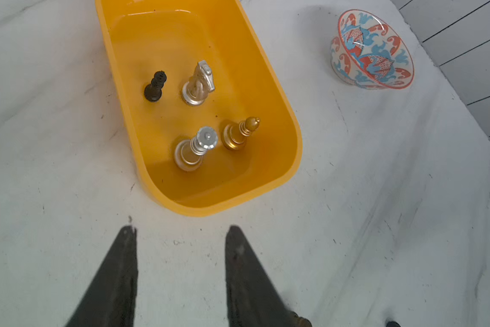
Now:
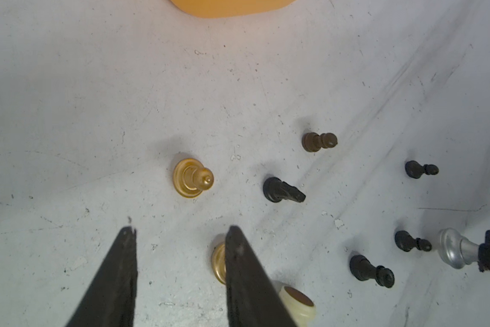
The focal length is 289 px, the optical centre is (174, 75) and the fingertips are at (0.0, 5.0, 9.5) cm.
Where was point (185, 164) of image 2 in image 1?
out of view
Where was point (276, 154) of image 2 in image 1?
out of view
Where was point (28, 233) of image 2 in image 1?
out of view
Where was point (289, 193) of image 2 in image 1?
out of view
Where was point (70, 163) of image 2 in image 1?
out of view
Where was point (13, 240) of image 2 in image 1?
out of view
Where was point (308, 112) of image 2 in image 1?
[285, 286]
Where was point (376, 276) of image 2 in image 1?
out of view
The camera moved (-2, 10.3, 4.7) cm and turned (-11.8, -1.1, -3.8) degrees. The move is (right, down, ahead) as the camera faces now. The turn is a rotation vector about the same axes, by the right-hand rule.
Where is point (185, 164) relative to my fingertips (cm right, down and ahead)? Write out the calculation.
Same point in image 1: out of view, so can't triangulate
Depth ≈ 20.1 cm
Right of the camera ≈ 0.8 cm
Down from the camera ≈ 5.8 cm
From the fingertips = (right, down, depth) - fingertips = (0.8, 5.8, 20.1) - (0.0, 5.0, 9.5) = (0.8, 0.8, 10.6) cm
Between the fingers? no
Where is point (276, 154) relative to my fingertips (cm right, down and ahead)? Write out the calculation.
Same point in image 1: out of view, so can't triangulate
Depth ≈ 23.7 cm
Right of the camera ≈ 8.3 cm
Down from the camera ≈ 6.0 cm
From the fingertips = (right, down, depth) - fingertips = (8.3, 6.0, 23.7) - (0.0, 5.0, 9.5) = (8.3, 1.0, 14.2) cm
Between the fingers? no
